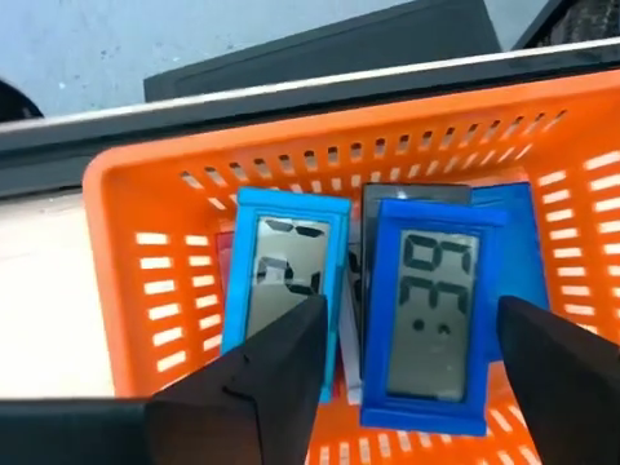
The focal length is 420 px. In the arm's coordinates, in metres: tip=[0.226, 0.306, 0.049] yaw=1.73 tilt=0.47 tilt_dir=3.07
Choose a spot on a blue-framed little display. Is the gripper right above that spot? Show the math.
Blue-framed little display: at (428, 322)
Spot straight below the gripper: (405, 308)
Gap right in the picture ≈ 0.007 m
Gap up in the picture ≈ -0.003 m
Picture right, in the arm's axes = (cos(yaw), sin(yaw)) = (cos(1.73), sin(1.73)) = (-0.159, 0.987)
Picture up, in the arm's axes = (-sin(yaw), cos(yaw)) = (-0.987, -0.159)
Move = gap right · picture right + gap up · picture up = 0.007 · (-0.159, 0.987) + (-0.003) · (-0.987, -0.159) = (0.002, 0.007) m
New position = tip + move = (0.226, 0.306) + (0.002, 0.007) = (0.228, 0.313) m
Length of the move = √(0.002² + 0.007²) = 0.007 m
Lined up (within 0.02 m)? 0.007 < 0.02, so yes
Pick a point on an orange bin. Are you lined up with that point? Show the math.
Orange bin: at (163, 270)
Spot straight below the gripper: (405, 308)
Gap right in the picture ≈ -0.070 m
Gap up in the picture ≈ 0.011 m
Picture right, in the arm's axes = (cos(yaw), sin(yaw)) = (cos(1.73), sin(1.73)) = (-0.159, 0.987)
Picture up, in the arm's axes = (-sin(yaw), cos(yaw)) = (-0.987, -0.159)
Move = gap right · picture right + gap up · picture up = -0.070 · (-0.159, 0.987) + 0.011 · (-0.987, -0.159) = (0.000, -0.071) m
New position = tip + move = (0.226, 0.306) + (0.000, -0.071) = (0.226, 0.235) m
Length of the move = √(0.000² + (-0.071)²) = 0.071 m
Lined up (within 0.02 m)? 0.071 ≥ 0.02, so no
